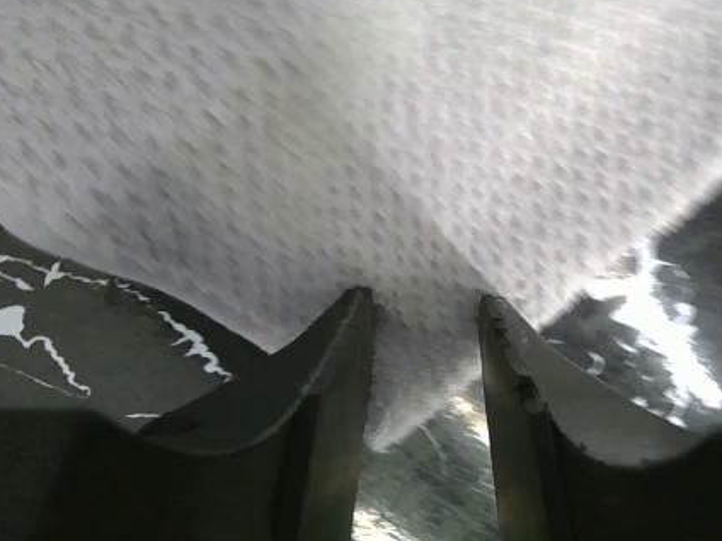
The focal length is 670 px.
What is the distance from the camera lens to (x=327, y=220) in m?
0.138

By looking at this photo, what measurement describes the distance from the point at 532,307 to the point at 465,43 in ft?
0.204

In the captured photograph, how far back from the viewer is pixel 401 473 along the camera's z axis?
19.0 centimetres

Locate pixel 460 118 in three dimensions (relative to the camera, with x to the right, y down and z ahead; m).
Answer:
(0.020, -0.031, 0.133)

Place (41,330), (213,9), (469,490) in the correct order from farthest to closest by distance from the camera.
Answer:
(469,490)
(41,330)
(213,9)

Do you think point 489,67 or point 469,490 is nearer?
point 489,67

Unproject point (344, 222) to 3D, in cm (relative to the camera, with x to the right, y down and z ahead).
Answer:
(-0.3, -1.0, 13.9)

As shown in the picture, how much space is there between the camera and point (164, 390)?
163 mm

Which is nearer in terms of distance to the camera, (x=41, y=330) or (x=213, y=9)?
(x=213, y=9)

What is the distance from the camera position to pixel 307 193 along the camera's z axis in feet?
0.443

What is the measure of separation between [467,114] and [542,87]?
0.017m

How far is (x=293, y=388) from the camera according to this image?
3.61 inches

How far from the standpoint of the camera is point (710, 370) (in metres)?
0.193

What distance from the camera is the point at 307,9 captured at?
120 mm

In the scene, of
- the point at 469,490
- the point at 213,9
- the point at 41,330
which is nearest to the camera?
the point at 213,9

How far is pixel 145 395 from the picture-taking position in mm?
163

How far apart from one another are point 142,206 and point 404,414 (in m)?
0.078

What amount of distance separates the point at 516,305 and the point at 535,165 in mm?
33

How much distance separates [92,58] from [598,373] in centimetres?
14.8

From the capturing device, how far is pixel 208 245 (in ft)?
0.451

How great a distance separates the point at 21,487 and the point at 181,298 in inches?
4.44

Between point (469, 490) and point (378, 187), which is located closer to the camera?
point (378, 187)

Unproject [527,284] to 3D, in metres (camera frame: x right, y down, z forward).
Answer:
(0.038, 0.003, 0.149)
